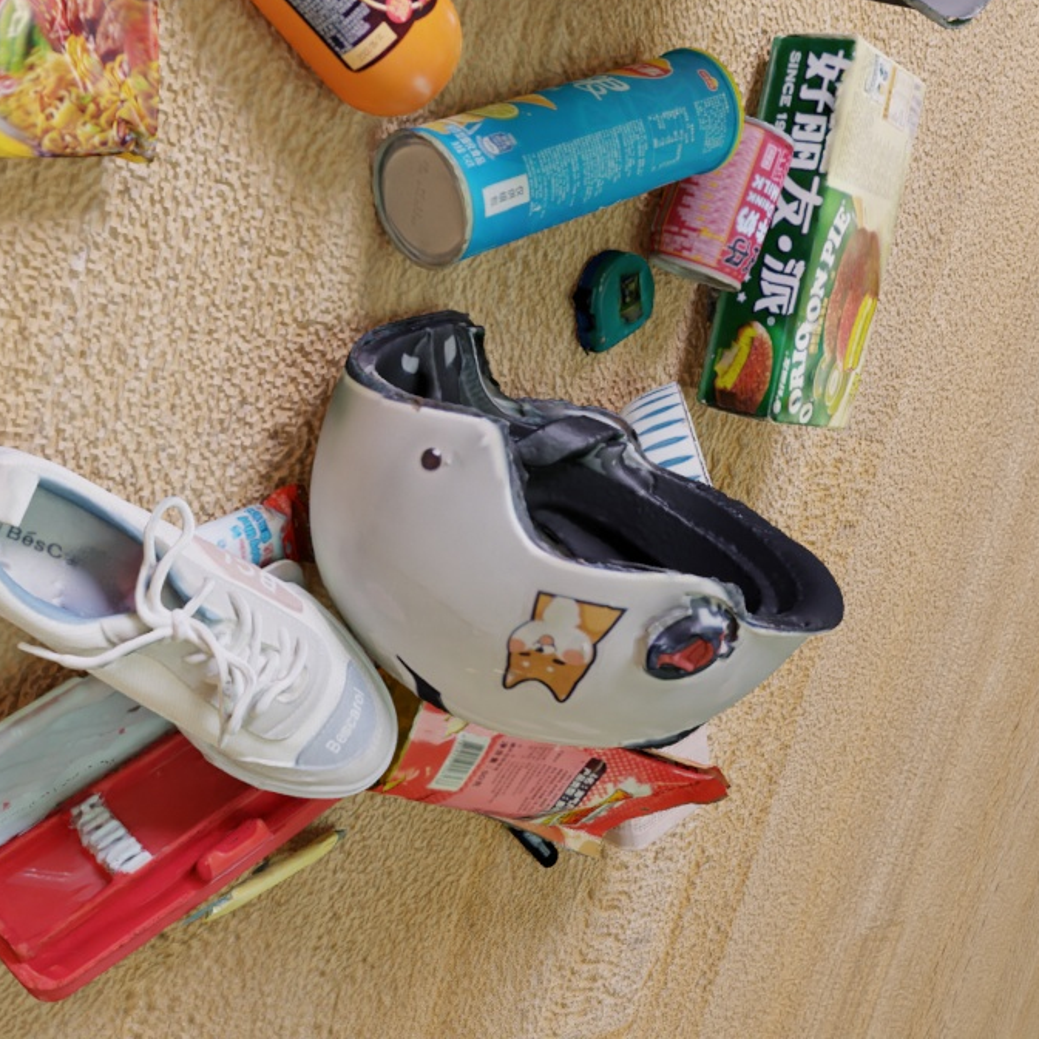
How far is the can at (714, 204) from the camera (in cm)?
84.8
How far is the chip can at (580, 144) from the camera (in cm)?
73.9
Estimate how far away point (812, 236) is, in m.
0.89
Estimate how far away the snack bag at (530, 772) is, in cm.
80.8
